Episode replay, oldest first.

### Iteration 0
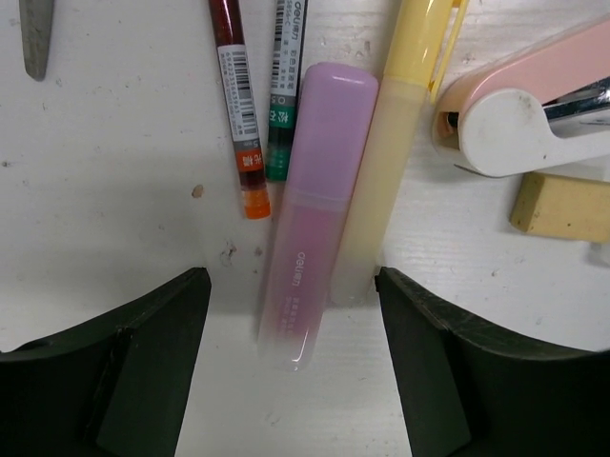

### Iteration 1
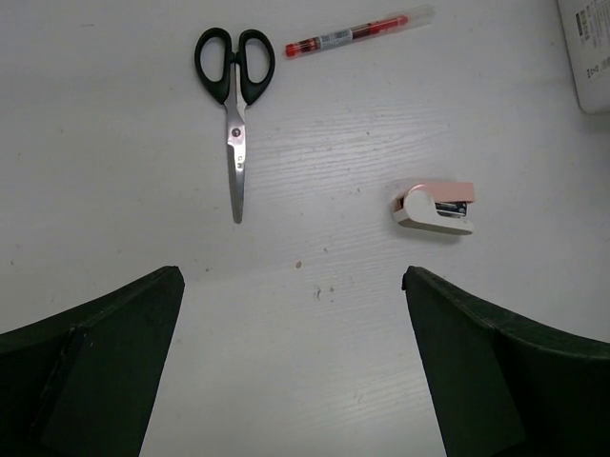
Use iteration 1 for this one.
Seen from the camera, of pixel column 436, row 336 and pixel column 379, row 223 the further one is pixel column 379, row 223.
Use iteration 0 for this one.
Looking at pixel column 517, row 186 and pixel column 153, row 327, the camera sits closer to pixel column 153, row 327.
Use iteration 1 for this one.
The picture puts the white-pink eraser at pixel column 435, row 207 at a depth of 29.4 centimeters.
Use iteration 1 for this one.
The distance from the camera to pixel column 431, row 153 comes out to 32.3 centimeters.
